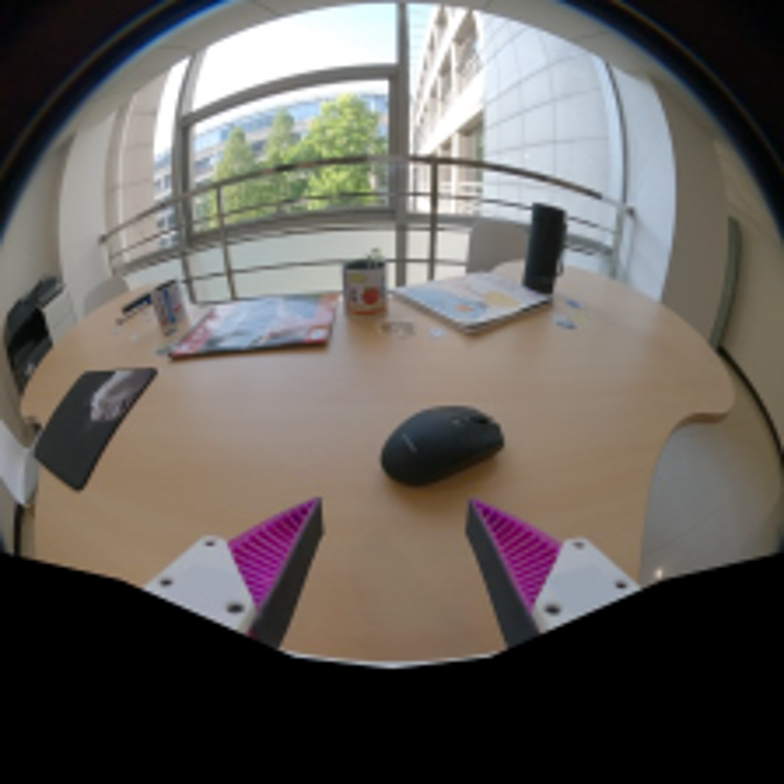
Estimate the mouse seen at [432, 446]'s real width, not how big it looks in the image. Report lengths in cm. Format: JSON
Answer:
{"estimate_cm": 6}
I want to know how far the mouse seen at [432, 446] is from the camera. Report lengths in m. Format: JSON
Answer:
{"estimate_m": 0.23}
